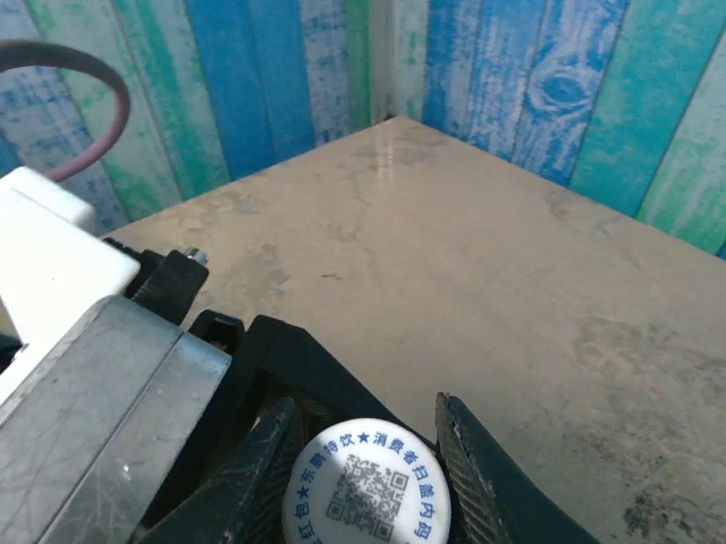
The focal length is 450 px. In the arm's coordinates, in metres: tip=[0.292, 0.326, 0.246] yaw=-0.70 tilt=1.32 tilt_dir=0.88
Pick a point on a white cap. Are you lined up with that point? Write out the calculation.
White cap: pixel (365, 501)
Spot straight below the gripper: below the picture
Gap right in the picture ≈ -0.001 m
Gap up in the picture ≈ -0.020 m (measured parallel to the ground, though from here the point appears above the landing spot)
Picture right, in the arm's axes = (cos(yaw), sin(yaw)) = (cos(-0.70), sin(-0.70)) = (0.765, -0.644)
Picture up, in the arm's axes = (-sin(yaw), cos(yaw)) = (0.644, 0.765)
Move = gap right × picture right + gap up × picture up = -0.001 × (0.765, -0.644) + (-0.020) × (0.644, 0.765) = (-0.014, -0.015) m
Goal = tip + move = (0.292, 0.326) + (-0.014, -0.015) = (0.278, 0.311) m
Length of the move = √((-0.014)² + (-0.015)²) = 0.021 m
Lined up (within 0.02 m)? 0.021 ≥ 0.02, so no
